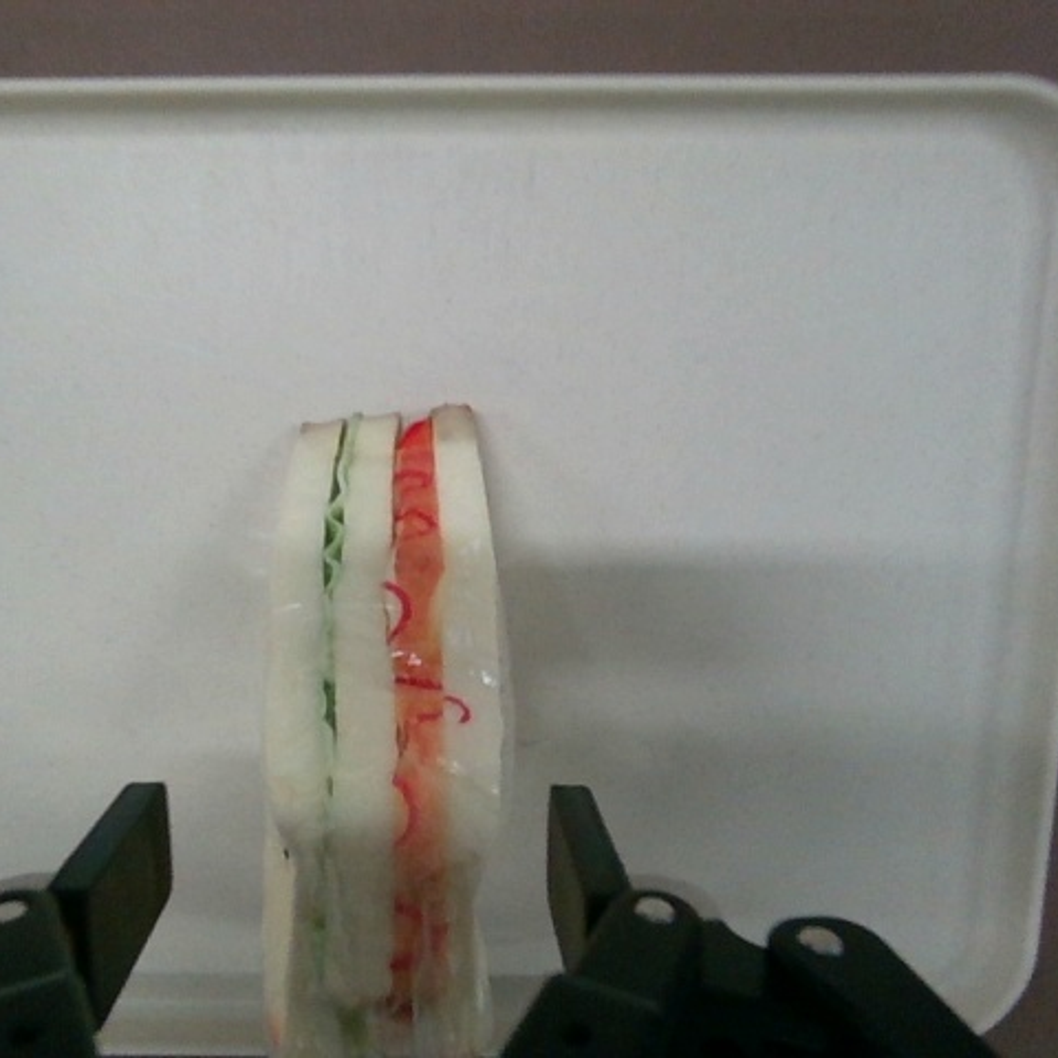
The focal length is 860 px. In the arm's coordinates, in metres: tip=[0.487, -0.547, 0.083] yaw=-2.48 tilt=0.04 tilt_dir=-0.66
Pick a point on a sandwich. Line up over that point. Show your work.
Sandwich: at (389, 706)
Spot straight below the gripper: (363, 814)
Gap right in the image ≈ 0.006 m
Gap up in the image ≈ 0.022 m
Image right, in the arm's axes = (cos(yaw), sin(yaw)) = (cos(-2.48), sin(-2.48)) = (-0.789, -0.614)
Image up, in the arm's axes = (-sin(yaw), cos(yaw)) = (0.614, -0.789)
Move = gap right × image right + gap up × image up = 0.006 × (-0.789, -0.614) + 0.022 × (0.614, -0.789) = (0.009, -0.021) m
Target = tip + move = (0.487, -0.547) + (0.009, -0.021) = (0.496, -0.568) m
Distance to move = √(0.009² + (-0.021)²) = 0.023 m
Already lined up (within 0.02 m)? 0.023 ≥ 0.02, so no
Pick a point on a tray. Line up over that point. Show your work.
Tray: at (772, 441)
Spot straight below the gripper: (363, 814)
Gap right in the image ≈ 0.106 m
Gap up in the image ≈ 0.068 m
Image right, in the arm's axes = (cos(yaw), sin(yaw)) = (cos(-2.48), sin(-2.48)) = (-0.789, -0.614)
Image up, in the arm's axes = (-sin(yaw), cos(yaw)) = (0.614, -0.789)
Move = gap right × image right + gap up × image up = 0.106 × (-0.789, -0.614) + 0.068 × (0.614, -0.789) = (-0.042, -0.119) m
Target = tip + move = (0.487, -0.547) + (-0.042, -0.119) = (0.445, -0.666) m
Distance to move = √((-0.042)² + (-0.119)²) = 0.126 m
Already lined up (within 0.02 m)? 0.126 ≥ 0.02, so no
